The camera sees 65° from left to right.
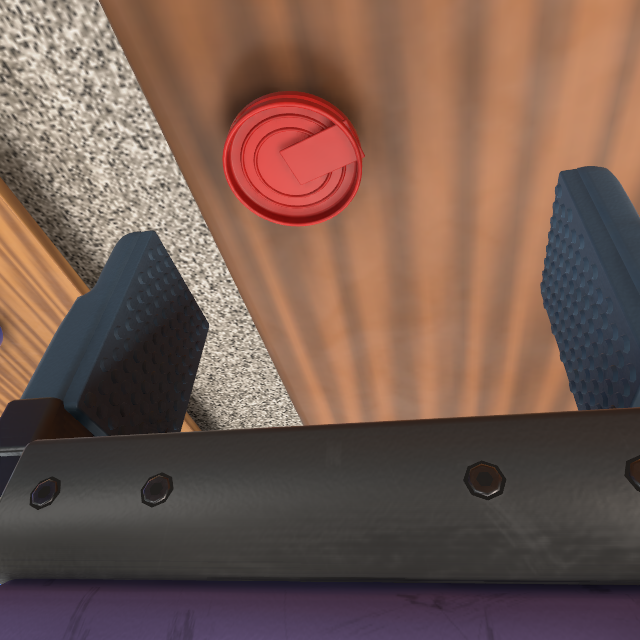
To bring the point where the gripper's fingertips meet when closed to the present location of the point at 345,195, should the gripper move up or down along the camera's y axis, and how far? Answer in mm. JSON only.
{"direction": "up", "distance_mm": 28}

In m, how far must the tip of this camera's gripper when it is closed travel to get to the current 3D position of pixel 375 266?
0.085

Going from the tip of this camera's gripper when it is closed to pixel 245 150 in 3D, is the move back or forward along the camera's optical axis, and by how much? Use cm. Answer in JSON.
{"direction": "forward", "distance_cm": 3.2}

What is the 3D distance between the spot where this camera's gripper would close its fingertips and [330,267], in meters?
0.086

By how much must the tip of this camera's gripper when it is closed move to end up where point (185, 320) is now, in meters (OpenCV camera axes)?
(-0.046, 0.016, 0.007)

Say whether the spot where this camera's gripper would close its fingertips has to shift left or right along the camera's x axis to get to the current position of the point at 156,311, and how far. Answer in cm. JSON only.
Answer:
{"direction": "left", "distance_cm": 4.9}

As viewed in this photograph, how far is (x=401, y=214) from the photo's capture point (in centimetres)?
19.2

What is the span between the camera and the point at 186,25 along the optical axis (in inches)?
5.76

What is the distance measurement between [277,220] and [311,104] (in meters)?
0.044

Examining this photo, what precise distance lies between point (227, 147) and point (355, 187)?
43mm

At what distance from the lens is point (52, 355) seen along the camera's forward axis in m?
0.101

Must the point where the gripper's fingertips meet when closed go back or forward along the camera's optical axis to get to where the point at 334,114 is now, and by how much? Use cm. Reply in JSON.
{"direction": "forward", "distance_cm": 1.9}

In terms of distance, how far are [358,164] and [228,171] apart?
0.043 metres

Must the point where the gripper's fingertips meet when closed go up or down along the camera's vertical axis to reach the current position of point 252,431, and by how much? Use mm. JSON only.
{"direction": "down", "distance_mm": 31}

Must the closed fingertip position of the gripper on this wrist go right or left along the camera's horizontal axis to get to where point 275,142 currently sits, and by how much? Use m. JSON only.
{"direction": "left", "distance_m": 0.023}

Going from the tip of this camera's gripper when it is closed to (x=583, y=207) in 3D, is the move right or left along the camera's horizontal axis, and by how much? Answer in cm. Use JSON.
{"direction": "right", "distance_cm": 4.3}

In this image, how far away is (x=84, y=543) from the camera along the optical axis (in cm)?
6.6

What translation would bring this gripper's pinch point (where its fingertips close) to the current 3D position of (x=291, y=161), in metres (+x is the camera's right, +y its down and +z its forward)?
(-0.018, -0.036, 0.032)

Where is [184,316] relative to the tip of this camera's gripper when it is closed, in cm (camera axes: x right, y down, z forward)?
(-4.6, 1.4, 0.7)

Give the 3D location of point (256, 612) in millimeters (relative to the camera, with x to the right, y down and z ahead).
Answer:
(-7, 33, 55)
